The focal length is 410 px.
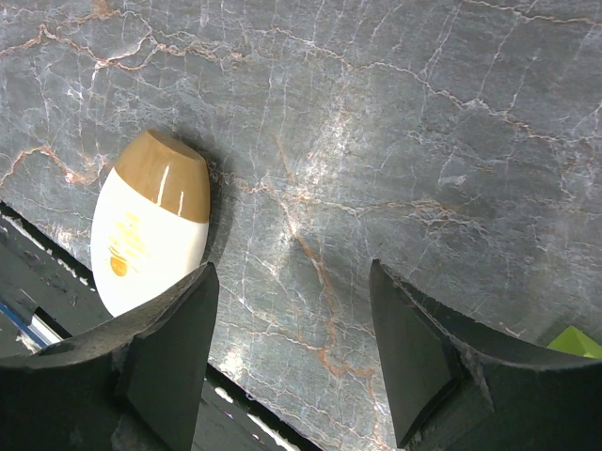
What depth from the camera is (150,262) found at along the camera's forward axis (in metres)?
0.183

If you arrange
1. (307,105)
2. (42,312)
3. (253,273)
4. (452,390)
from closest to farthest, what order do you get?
(452,390) → (307,105) → (253,273) → (42,312)

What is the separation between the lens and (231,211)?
7.47 inches

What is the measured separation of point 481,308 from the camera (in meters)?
0.152

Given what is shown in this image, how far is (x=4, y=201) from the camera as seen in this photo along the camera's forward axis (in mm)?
258

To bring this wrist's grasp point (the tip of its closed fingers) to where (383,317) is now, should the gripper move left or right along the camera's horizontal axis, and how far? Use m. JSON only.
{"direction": "right", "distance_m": 0.029}

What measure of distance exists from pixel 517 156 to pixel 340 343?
0.101m

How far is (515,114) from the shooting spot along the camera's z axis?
13.9cm

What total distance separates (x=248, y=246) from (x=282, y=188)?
0.032 meters

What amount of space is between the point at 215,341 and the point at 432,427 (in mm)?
141

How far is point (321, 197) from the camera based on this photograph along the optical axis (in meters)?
0.171

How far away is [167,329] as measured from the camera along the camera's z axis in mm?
91

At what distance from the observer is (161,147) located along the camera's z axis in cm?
17.4

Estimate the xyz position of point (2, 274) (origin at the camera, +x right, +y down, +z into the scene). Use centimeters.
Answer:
(-19.9, 3.3, 26.7)

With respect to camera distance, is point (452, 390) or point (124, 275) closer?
point (452, 390)

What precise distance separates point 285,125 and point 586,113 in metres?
0.108

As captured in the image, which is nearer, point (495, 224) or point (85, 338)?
point (85, 338)

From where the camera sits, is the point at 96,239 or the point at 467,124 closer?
the point at 467,124

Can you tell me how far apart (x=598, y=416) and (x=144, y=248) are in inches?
6.81

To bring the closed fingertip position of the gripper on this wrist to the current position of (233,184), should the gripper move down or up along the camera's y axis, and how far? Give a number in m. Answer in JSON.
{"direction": "up", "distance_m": 0.036}

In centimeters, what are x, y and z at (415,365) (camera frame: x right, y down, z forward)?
(2.6, 3.2, 9.3)

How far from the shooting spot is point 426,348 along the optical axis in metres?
0.085

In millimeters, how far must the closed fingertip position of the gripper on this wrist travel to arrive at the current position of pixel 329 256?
28

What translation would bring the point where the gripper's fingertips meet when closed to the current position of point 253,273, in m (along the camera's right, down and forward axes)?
(-0.019, 0.005, 0.040)

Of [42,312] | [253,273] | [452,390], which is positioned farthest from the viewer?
[42,312]

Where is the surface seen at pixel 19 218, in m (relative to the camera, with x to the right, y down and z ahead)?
(-0.179, -0.004, 0.255)

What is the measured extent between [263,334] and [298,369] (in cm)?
2.3
